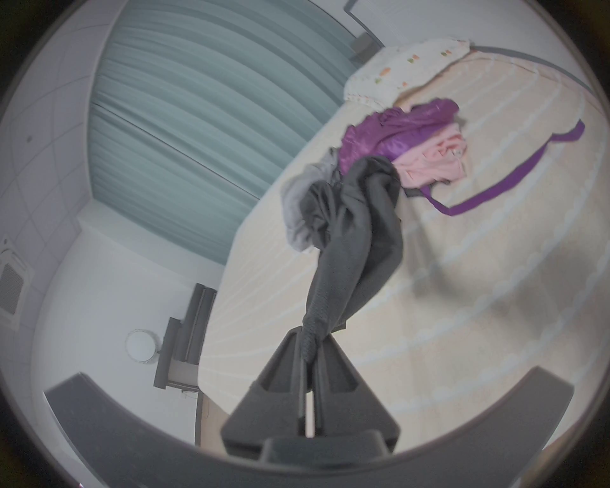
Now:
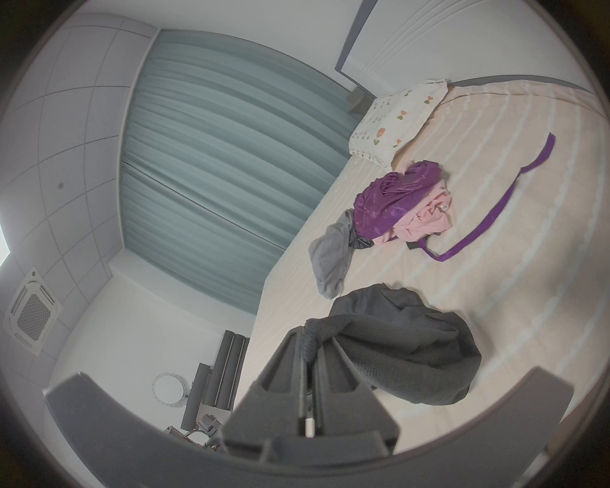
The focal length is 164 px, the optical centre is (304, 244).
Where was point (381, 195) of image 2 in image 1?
[379, 126]
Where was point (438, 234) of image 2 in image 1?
[448, 184]
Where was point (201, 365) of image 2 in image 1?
[171, 319]
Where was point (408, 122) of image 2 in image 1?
[419, 67]
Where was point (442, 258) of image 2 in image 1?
[452, 212]
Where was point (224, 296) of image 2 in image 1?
[195, 248]
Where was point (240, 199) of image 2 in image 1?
[215, 141]
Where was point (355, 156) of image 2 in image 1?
[350, 102]
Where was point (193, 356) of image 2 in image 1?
[163, 310]
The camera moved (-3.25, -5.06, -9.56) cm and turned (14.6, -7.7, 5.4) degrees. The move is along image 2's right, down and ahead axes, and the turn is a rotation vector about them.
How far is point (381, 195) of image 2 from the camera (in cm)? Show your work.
Same point in image 1: (379, 126)
Lens distortion: too large to triangulate
Estimated depth ≈ 39.7 cm
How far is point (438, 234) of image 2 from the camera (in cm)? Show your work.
Same point in image 1: (448, 184)
Lens distortion: too large to triangulate
Estimated depth ≈ 28.7 cm
